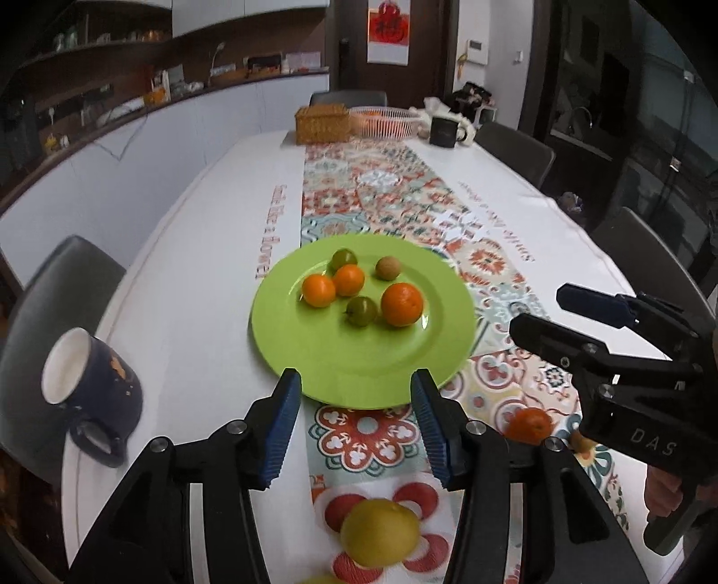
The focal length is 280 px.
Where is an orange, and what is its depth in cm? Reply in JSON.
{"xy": [402, 303], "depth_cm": 24.2}
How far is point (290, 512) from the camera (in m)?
0.154
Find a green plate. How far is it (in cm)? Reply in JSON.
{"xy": [348, 365], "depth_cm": 23.1}
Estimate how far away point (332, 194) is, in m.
0.456
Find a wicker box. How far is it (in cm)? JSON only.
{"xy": [320, 124], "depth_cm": 65.4}
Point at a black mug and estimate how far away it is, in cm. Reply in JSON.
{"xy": [444, 128], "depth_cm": 67.3}
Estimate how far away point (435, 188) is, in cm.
49.1
